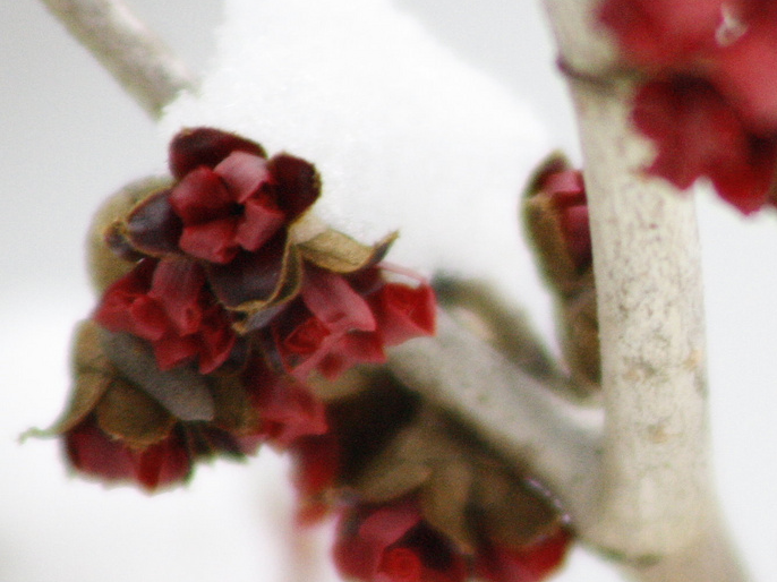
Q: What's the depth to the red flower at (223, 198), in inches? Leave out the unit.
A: 3.4
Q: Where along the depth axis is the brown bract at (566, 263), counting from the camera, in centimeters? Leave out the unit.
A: 9.8
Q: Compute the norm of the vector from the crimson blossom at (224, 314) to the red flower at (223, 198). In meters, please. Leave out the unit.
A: 0.006
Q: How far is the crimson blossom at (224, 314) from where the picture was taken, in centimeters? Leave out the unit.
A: 8.8
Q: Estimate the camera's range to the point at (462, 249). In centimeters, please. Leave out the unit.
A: 10.5
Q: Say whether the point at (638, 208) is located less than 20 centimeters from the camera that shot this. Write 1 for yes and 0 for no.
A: 1
